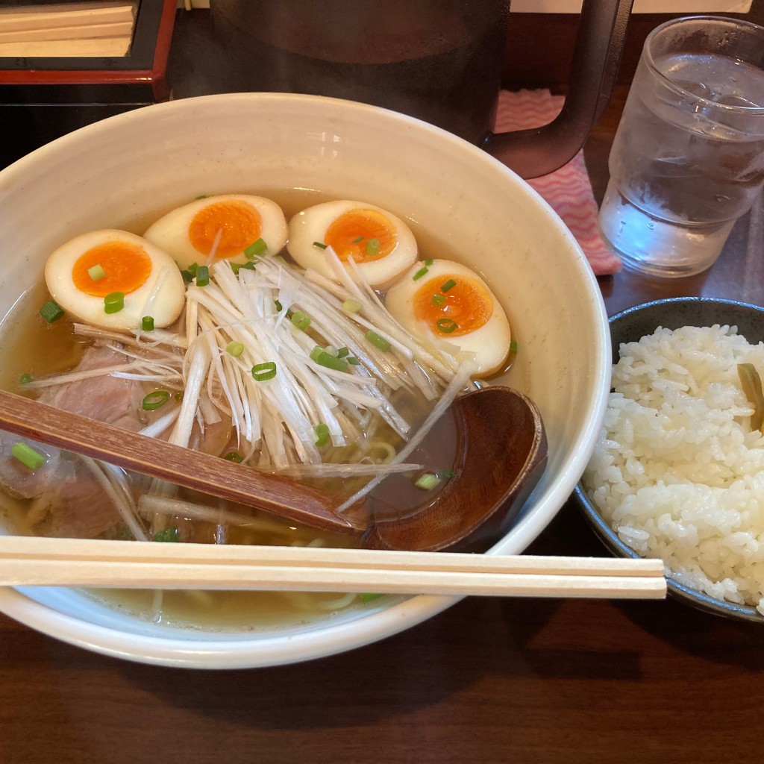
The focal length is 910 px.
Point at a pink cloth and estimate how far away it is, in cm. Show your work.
Pixel: (561, 180)
Endpoints: (518, 93), (609, 274)
Apparent span = sqrt((609 - 518)**2 + (274 - 93)**2) = 203 px
Real span ~ 9.0 cm
Depth = focal length * real span / apparent span = 910 * 9.0 / 203 = 40.3 cm
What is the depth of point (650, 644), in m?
0.292
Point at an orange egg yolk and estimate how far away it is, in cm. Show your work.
Pixel: (115, 266)
Endpoints: (71, 277), (151, 260)
Apparent span = sqrt((151 - 71)**2 + (277 - 260)**2) = 82 px
Real span ~ 3.0 cm
Depth = focal length * real span / apparent span = 910 * 3.0 / 82 = 33.3 cm
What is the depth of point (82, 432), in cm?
27.4
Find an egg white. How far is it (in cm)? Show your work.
Pixel: (185, 214)
Endpoints: (144, 236), (286, 221)
Apparent span = sqrt((286 - 144)**2 + (236 - 221)**2) = 143 px
Real span ~ 5.6 cm
Depth = focal length * real span / apparent span = 910 * 5.6 / 143 = 35.6 cm
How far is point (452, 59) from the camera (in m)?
0.335
